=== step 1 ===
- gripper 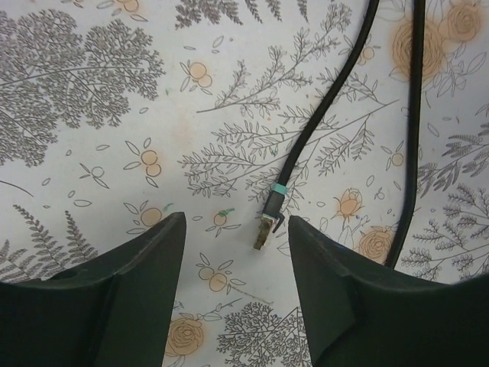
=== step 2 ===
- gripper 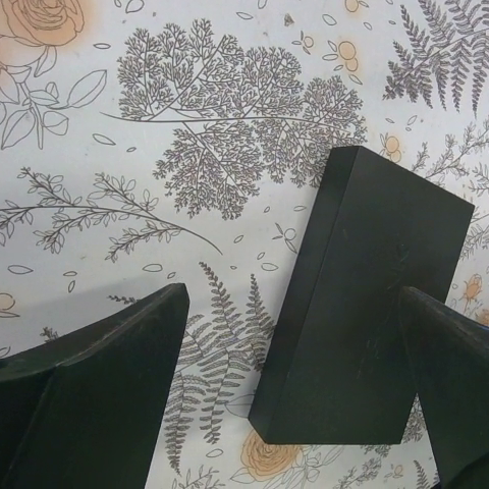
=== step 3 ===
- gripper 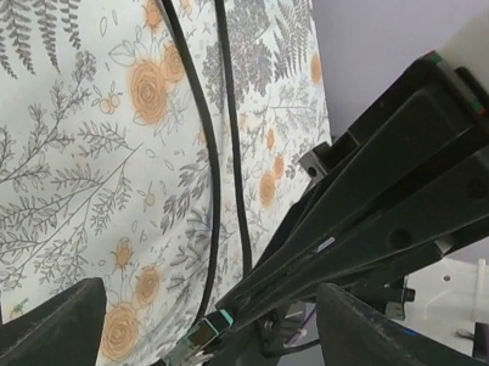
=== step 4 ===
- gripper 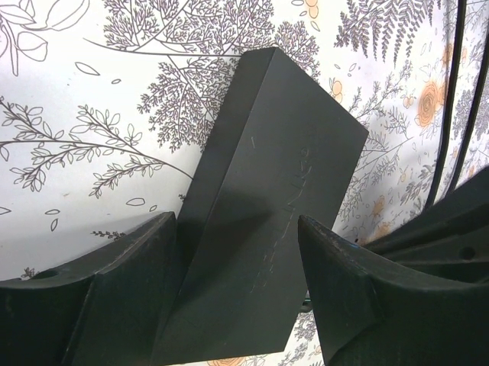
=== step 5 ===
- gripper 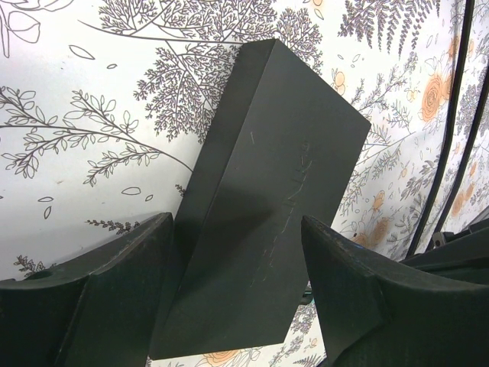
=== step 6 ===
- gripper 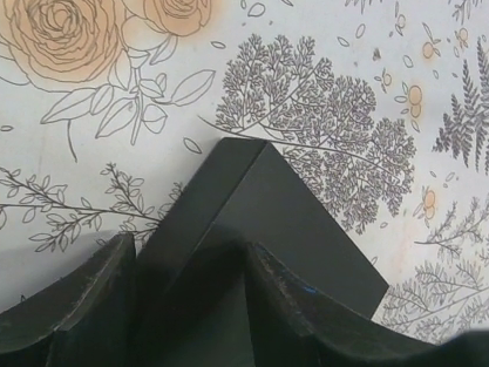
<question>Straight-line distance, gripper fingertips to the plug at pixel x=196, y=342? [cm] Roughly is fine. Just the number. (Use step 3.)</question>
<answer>3</answer>
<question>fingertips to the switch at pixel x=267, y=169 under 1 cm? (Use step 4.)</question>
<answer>no</answer>
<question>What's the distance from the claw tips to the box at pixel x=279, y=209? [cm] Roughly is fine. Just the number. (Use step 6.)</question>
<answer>4</answer>
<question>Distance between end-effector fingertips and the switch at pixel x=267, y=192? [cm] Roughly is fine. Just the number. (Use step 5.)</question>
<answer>2</answer>
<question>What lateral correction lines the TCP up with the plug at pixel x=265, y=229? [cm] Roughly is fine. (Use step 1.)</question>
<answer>right 2</answer>
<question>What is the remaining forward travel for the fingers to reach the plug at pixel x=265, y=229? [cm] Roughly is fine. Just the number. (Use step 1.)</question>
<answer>2</answer>
